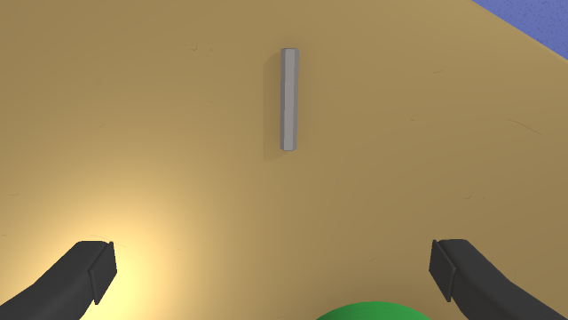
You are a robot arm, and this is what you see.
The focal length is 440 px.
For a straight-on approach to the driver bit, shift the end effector 8 millimeters right and 20 millimeters up.
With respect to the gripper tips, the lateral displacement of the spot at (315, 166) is 24 millimeters right.
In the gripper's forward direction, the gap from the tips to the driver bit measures 125 millimeters.
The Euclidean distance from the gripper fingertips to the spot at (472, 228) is 187 millimeters.
